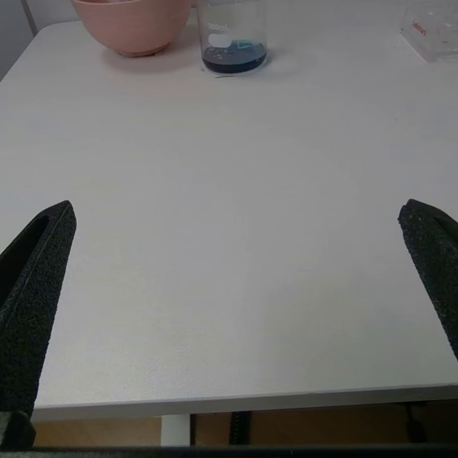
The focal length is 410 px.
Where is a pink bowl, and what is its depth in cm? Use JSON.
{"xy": [133, 26], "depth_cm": 45.4}
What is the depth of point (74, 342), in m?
0.239
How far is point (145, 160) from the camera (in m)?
0.355
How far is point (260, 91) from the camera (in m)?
0.413
